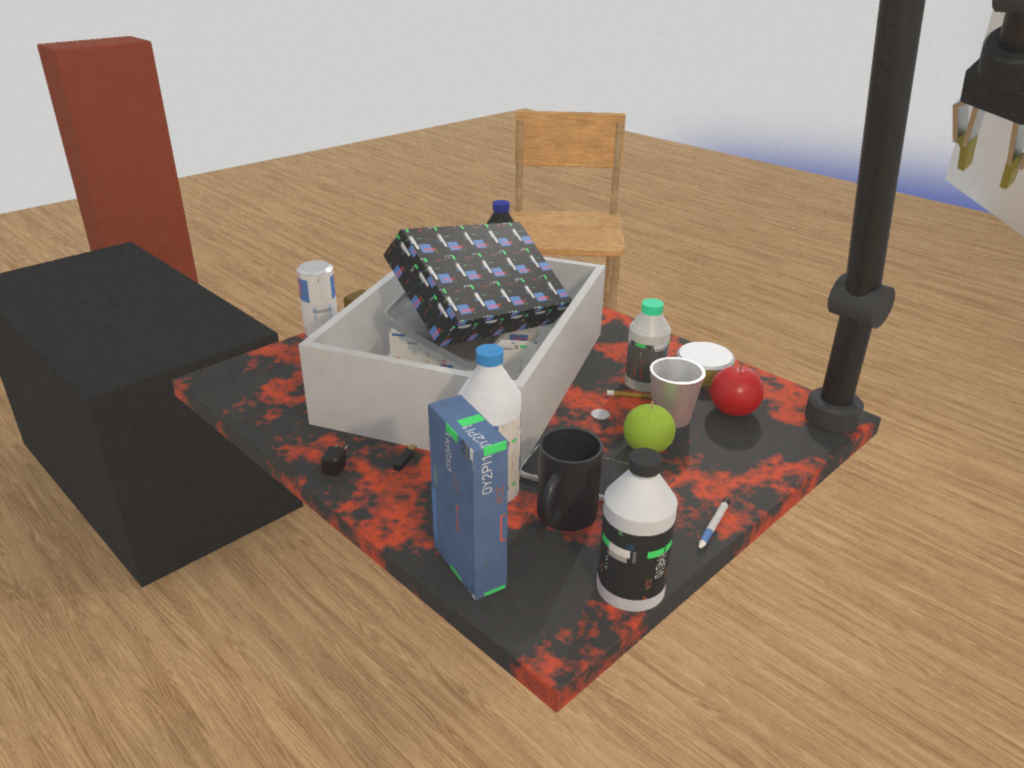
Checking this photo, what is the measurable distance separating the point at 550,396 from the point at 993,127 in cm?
489.9

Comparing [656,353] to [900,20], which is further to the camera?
[656,353]

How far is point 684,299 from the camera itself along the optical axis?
12.116 feet

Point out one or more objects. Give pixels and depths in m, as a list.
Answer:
- pen (714, 523): 0.918 m
- plug (404, 458): 1.014 m

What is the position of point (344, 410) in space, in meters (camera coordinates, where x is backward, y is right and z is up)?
(-1.064, -0.218, -0.034)

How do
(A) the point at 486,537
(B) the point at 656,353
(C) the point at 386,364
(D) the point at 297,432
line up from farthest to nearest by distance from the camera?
(B) the point at 656,353 > (D) the point at 297,432 > (C) the point at 386,364 > (A) the point at 486,537

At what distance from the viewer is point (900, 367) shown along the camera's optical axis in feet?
10.393

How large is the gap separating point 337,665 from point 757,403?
1252mm

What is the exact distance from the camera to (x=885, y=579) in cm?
216.3

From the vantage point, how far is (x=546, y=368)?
1.043 metres

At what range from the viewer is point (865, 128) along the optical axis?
0.893m

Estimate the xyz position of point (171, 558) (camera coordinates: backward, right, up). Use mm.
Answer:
(-2130, -886, -454)

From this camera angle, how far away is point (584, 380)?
120.7 cm

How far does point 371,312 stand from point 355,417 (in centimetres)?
19.0

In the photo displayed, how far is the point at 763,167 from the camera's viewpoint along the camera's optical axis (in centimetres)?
559.2

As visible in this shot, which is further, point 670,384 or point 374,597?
point 374,597

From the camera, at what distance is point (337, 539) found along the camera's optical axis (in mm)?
2273

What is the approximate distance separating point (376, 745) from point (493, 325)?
107.6cm
